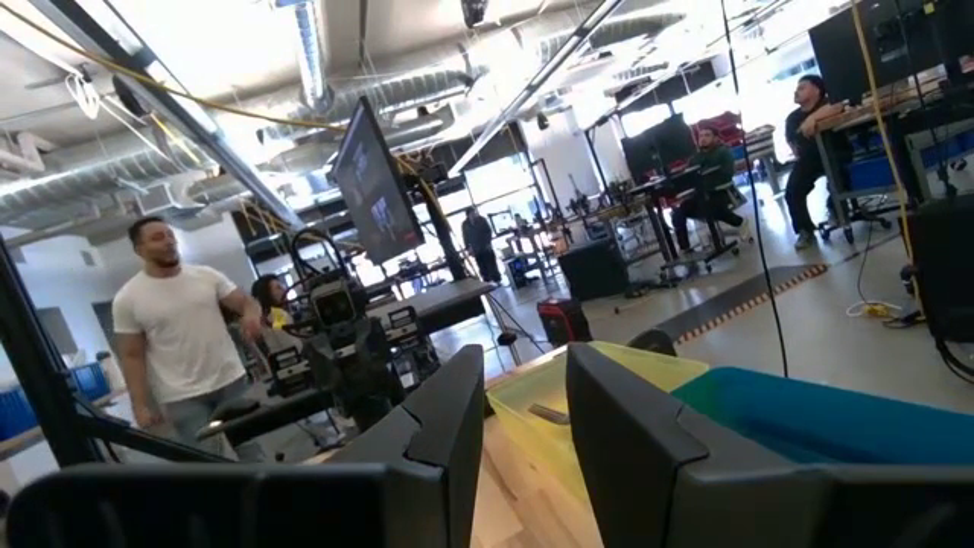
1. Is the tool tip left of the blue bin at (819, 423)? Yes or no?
Yes.
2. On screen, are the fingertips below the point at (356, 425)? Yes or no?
No.
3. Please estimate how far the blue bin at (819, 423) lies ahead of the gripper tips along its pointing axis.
Roughly 24.4 cm.
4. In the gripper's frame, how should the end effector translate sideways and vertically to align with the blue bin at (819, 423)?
Right: 27.1 cm, down: 20.4 cm.
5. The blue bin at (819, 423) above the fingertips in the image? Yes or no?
No.
